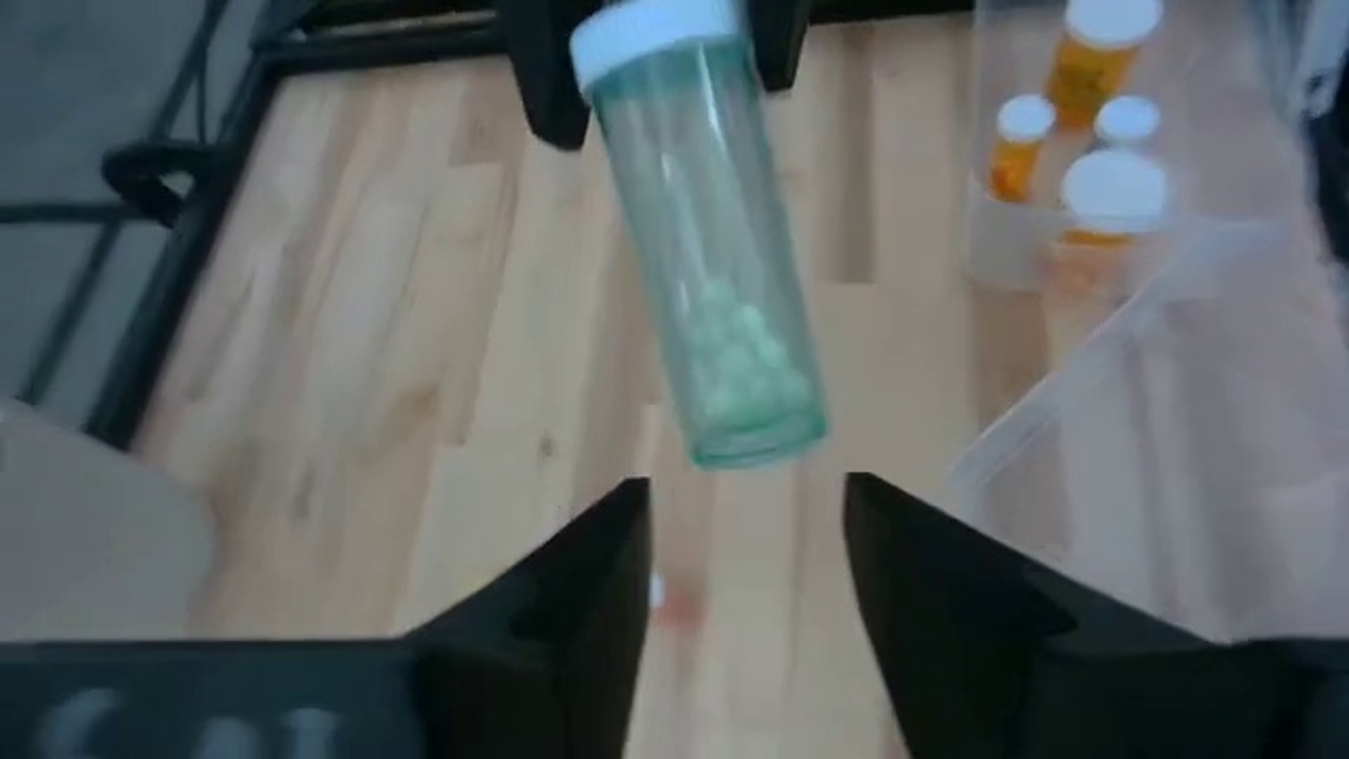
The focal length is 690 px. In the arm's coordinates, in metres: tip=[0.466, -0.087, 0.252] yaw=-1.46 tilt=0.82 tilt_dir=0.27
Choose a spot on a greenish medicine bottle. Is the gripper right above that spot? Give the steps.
Greenish medicine bottle: at (707, 251)
Going straight down, the gripper lands at: (790, 650)
Offset right in the image ≈ -0.002 m
Offset up in the image ≈ 0.029 m
Image right, in the arm's axes = (cos(yaw), sin(yaw)) = (cos(-1.46), sin(-1.46)) = (0.111, -0.994)
Image up, in the arm's axes = (-sin(yaw), cos(yaw)) = (0.994, 0.111)
Move = offset right × image right + offset up × image up = -0.002 × (0.111, -0.994) + 0.029 × (0.994, 0.111) = (0.029, 0.005) m
Goal = tip + move = (0.466, -0.087) + (0.029, 0.005) = (0.495, -0.082) m
Distance to move = √(0.029² + 0.005²) = 0.029 m
Lined up (within 0.02 m)? 0.029 ≥ 0.02, so no
